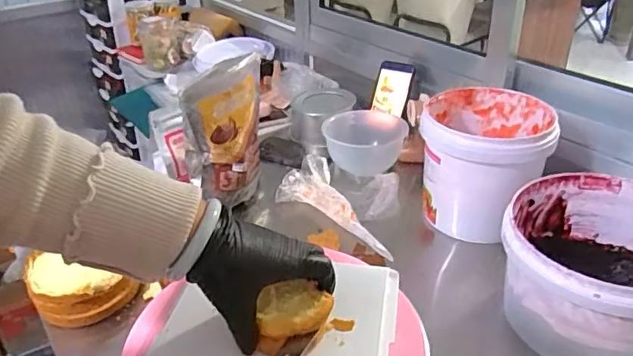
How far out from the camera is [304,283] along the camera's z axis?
52.5cm

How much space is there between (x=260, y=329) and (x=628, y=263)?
539 mm

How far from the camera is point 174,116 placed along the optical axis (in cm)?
87.1

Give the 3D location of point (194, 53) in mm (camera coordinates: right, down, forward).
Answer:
(-339, -345, 1504)

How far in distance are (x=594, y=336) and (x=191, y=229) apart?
0.457 metres

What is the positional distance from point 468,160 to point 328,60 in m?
0.638

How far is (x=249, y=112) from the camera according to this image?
865 millimetres

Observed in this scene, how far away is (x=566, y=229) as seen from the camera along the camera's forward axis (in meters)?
0.765

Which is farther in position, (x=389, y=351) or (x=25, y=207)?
(x=389, y=351)

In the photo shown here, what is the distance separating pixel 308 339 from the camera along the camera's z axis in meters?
0.488

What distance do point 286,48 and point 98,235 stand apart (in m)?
1.096

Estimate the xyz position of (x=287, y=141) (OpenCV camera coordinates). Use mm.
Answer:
(-59, -75, 1106)

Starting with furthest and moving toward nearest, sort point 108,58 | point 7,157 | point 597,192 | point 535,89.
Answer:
point 108,58, point 535,89, point 597,192, point 7,157

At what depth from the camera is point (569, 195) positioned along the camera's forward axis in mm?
744

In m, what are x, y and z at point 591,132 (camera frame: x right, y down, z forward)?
(0.435, -0.072, 0.858)

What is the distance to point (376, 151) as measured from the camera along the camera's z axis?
36.68 inches

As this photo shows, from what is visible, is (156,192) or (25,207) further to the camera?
(156,192)

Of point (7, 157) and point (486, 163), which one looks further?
point (486, 163)

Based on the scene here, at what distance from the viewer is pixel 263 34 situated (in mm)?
1501

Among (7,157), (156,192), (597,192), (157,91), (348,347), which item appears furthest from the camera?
(157,91)

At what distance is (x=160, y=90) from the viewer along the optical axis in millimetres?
1484

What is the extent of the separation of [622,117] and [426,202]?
32.5 centimetres

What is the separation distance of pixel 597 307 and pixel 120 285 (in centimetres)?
57.6
